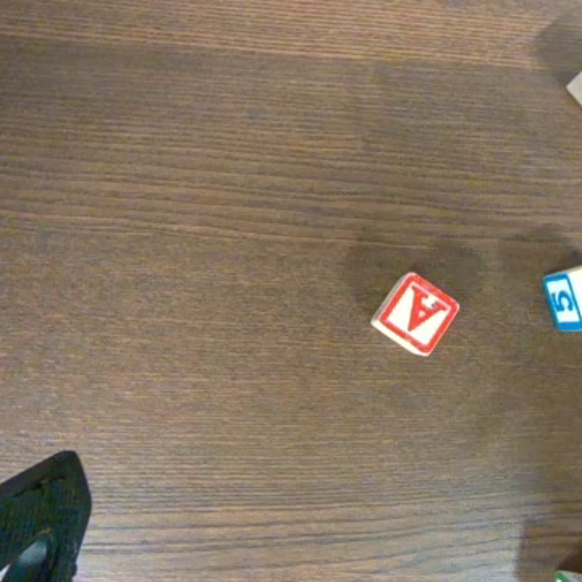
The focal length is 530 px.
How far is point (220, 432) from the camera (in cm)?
27.0
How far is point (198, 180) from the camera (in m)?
0.281
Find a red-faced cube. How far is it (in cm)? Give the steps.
Position in the image: (417, 312)
Edges: (389, 296), (444, 333)
Size in the image = sqrt((444 - 389)**2 + (333 - 296)**2) = 66 px
True size ~ 3.2 cm
Distance = focal length * true size / size in the image = 530 * 3.2 / 66 = 25.7 cm
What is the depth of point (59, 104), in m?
0.280
